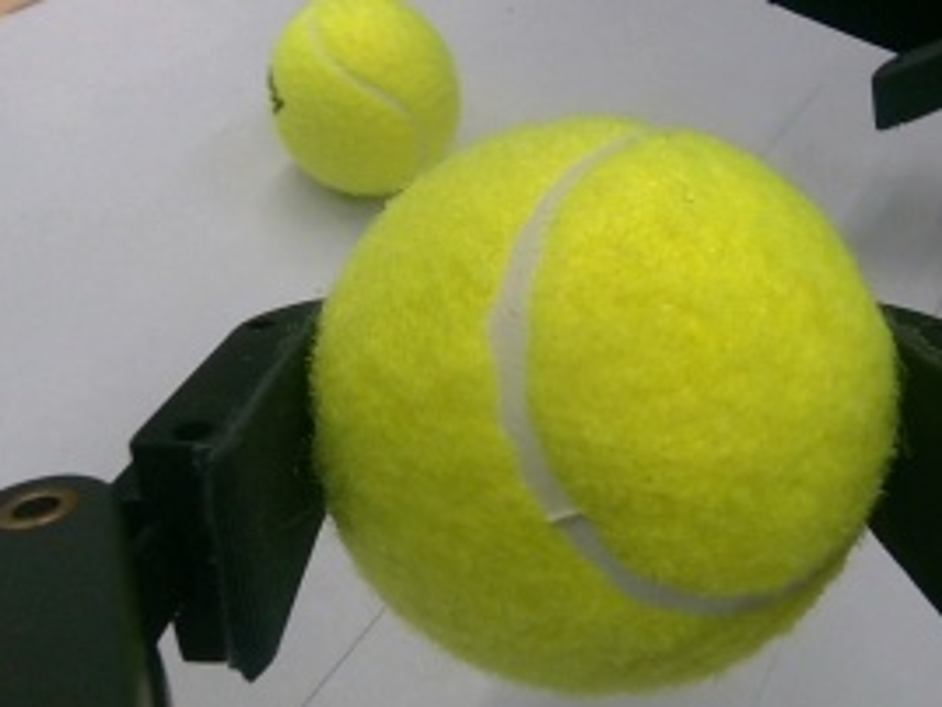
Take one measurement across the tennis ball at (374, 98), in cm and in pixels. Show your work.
Real size ≈ 6.1 cm
Edges: (271, 98), (456, 98)
Size in the image = 456 - 271 = 185 px
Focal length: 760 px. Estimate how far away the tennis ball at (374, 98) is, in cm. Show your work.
Depth = focal length * real size / size in the image = 760 * 6.1 / 185 = 25.1 cm
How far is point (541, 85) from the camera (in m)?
0.345
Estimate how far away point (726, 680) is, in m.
0.199
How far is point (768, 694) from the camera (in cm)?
19.8
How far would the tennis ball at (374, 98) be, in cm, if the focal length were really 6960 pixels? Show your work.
Depth = focal length * real size / size in the image = 6960 * 6.1 / 185 = 229.5 cm
